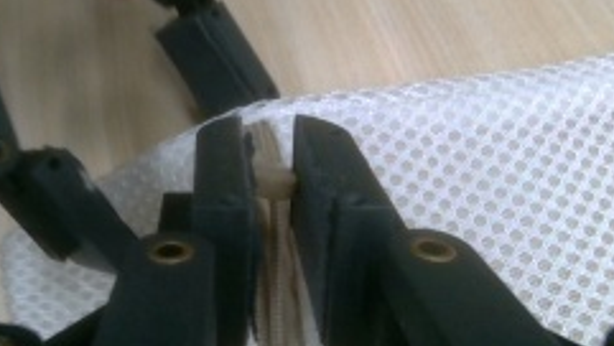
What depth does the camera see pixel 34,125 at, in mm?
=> I'd say 164 millimeters.
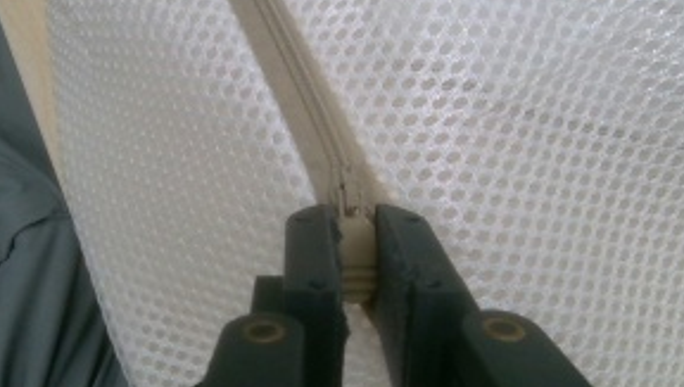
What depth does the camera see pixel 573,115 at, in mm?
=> I'd say 143 millimeters.
